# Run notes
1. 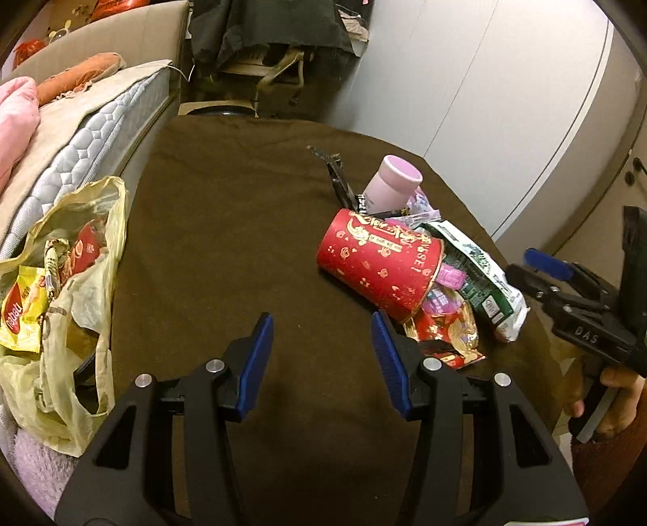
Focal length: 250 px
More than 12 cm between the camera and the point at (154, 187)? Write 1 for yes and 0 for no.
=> 1
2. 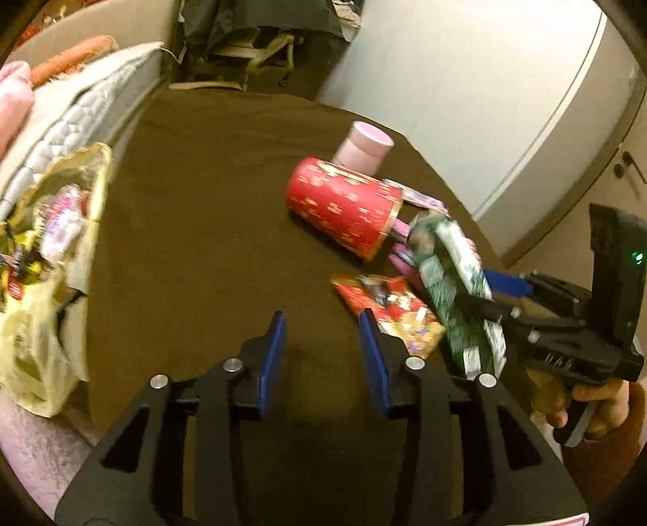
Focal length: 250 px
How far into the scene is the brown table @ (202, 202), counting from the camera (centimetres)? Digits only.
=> 18.9
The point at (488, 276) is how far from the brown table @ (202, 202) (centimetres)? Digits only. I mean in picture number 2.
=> 25.7
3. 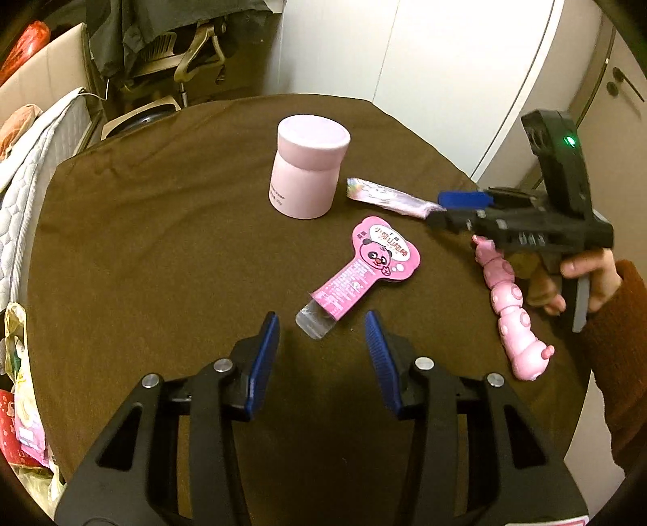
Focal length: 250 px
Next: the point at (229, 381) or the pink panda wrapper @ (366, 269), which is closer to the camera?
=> point at (229, 381)
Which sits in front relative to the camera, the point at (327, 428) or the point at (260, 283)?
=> point at (327, 428)
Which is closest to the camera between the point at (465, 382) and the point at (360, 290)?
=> point at (465, 382)
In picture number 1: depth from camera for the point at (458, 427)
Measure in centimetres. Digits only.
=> 4.6
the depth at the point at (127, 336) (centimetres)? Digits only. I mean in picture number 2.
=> 11.1
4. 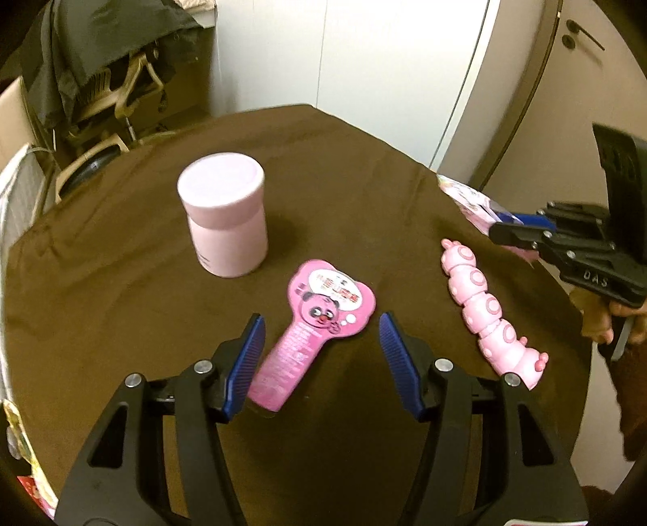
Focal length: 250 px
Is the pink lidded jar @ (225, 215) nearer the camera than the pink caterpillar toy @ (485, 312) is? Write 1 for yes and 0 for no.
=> 1
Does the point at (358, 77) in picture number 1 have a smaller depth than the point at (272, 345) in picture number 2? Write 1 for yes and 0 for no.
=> 0
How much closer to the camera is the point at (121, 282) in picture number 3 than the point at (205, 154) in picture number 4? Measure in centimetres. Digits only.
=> 9.8
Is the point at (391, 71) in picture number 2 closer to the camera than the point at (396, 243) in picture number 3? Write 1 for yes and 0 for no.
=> 0
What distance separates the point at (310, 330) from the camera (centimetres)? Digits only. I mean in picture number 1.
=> 16.9
